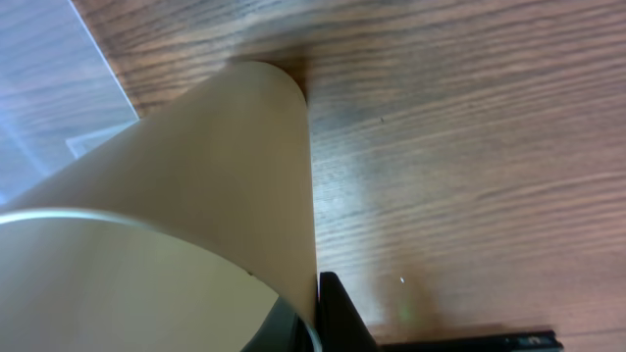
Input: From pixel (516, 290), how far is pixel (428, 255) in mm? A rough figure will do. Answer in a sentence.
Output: That's roughly 105 millimeters.
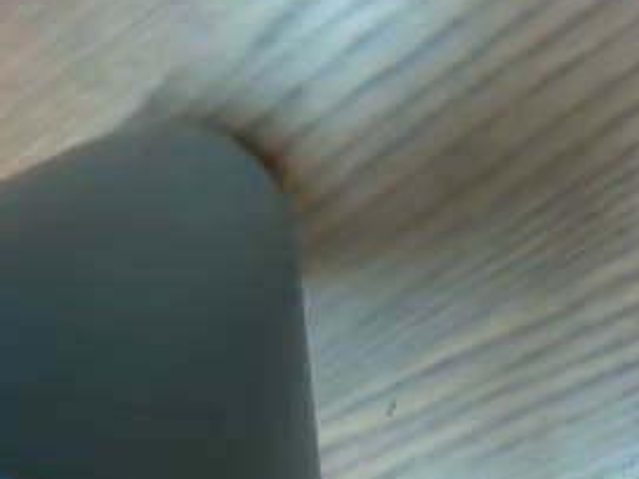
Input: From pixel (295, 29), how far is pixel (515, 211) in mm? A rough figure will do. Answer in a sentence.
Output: That's roughly 87 millimeters.
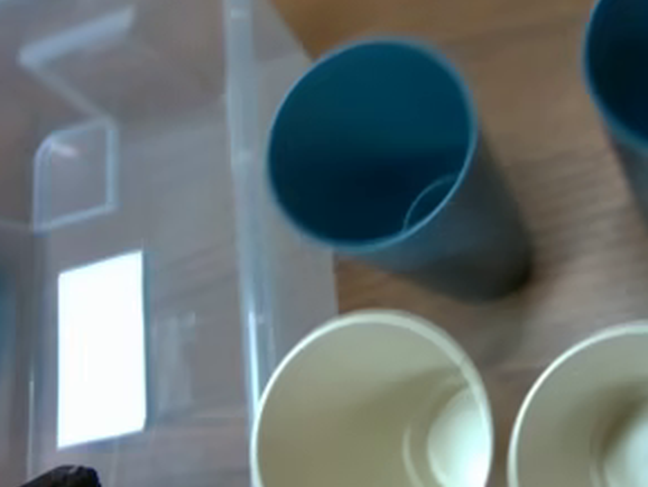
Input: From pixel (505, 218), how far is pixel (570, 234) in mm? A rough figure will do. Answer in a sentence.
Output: That's roughly 87 millimeters.
